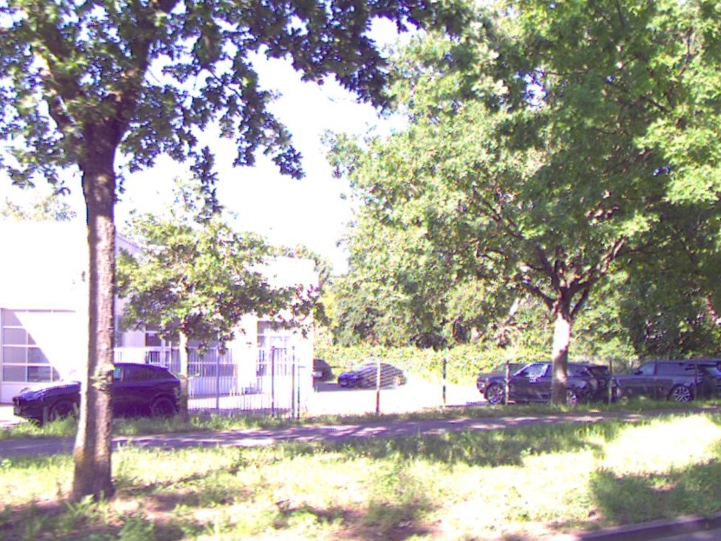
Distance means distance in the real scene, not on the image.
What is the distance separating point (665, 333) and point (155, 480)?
4483 cm

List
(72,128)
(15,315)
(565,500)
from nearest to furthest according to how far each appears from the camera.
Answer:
(72,128), (565,500), (15,315)

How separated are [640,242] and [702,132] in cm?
1621

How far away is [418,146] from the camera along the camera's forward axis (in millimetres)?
22250

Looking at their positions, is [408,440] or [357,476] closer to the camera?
[357,476]

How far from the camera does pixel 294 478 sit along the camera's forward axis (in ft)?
27.6

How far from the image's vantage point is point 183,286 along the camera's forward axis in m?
19.0

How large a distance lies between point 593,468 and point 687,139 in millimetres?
4618

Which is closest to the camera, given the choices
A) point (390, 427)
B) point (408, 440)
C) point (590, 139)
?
point (408, 440)

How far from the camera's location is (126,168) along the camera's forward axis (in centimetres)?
842

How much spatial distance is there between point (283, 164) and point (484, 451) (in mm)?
4430

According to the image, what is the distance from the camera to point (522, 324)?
5425 centimetres

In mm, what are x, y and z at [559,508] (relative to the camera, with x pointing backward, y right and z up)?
(-7712, 1653, -1965)

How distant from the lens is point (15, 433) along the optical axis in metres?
11.6

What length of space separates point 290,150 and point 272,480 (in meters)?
3.52

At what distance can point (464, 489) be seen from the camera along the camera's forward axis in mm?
8533

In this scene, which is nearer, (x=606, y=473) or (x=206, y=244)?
(x=606, y=473)

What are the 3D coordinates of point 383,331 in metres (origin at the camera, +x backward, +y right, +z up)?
(-61.28, 1.34, -4.12)

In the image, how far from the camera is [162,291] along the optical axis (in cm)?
1883

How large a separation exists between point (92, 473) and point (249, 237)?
435 inches

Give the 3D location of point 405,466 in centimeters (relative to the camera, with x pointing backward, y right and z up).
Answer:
(-1014, 49, -220)

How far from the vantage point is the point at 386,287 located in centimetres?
2201

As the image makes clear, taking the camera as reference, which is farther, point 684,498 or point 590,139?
point 590,139
